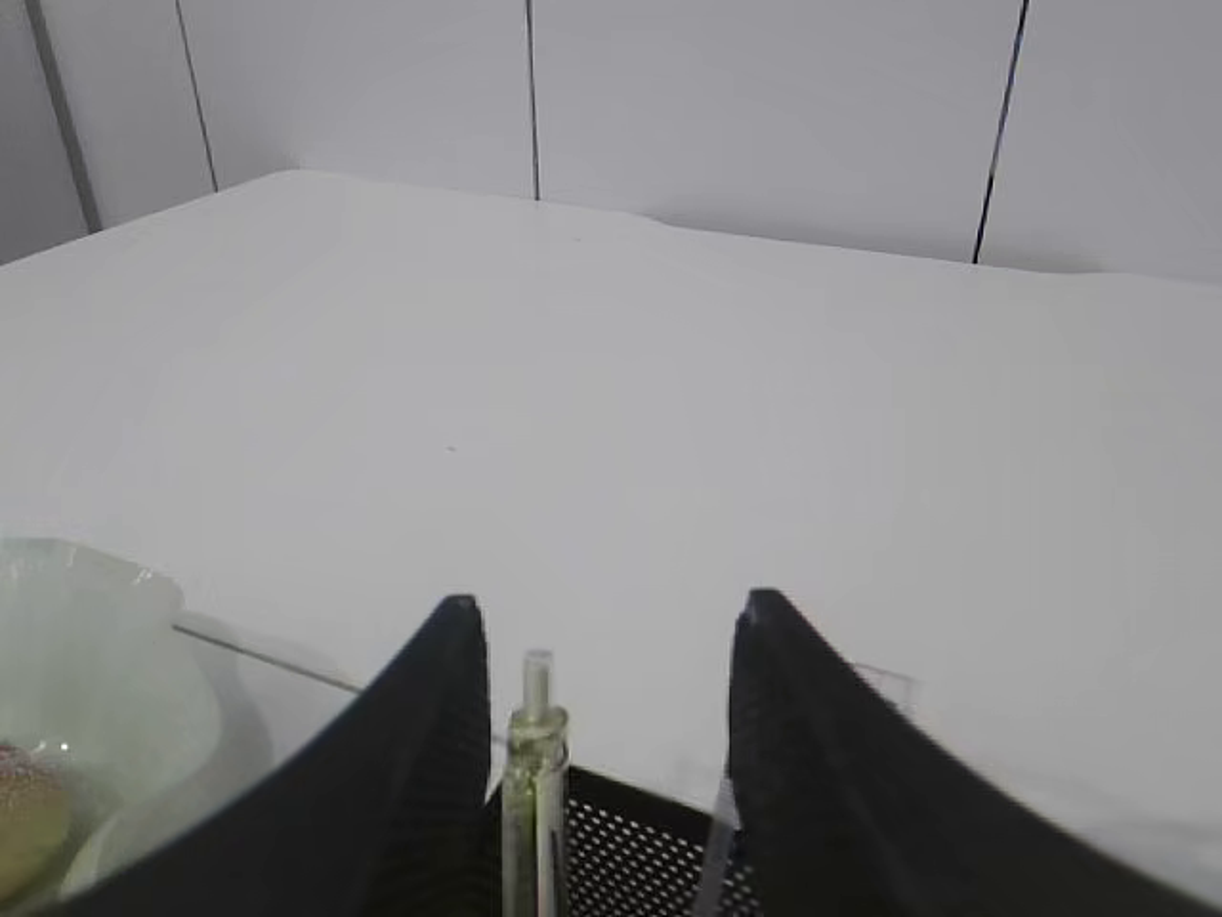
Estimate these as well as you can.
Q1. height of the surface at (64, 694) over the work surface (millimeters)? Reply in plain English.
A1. It's 23 mm up.

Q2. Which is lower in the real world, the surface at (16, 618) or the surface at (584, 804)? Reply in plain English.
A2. It's the surface at (16, 618).

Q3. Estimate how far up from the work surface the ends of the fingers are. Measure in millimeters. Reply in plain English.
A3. The tips are 174 mm up.

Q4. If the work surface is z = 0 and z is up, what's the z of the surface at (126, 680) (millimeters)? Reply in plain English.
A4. It's 37 mm up.

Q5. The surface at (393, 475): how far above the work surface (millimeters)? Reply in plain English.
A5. Its height is 0 mm.

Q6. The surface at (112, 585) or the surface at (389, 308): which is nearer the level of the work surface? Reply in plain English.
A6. It's the surface at (389, 308).

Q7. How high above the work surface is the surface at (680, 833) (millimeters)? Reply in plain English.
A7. It's 104 mm up.

